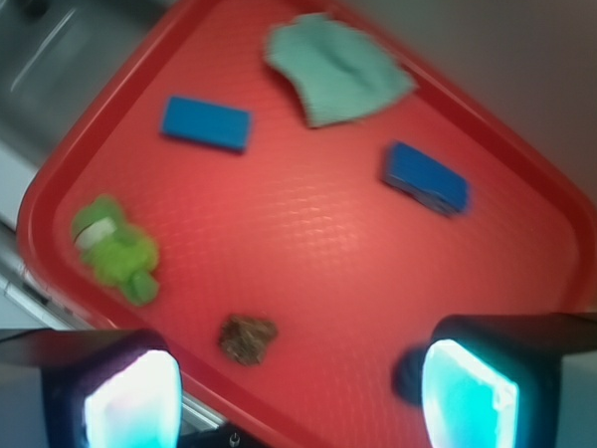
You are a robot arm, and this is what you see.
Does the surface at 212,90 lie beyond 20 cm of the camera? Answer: yep
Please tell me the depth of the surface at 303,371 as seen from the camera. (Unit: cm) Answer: roughly 24.4 cm
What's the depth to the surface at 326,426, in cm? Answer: roughly 24.2 cm
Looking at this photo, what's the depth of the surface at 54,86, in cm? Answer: roughly 24.3 cm
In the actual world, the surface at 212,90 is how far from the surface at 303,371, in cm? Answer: roughly 22.8 cm
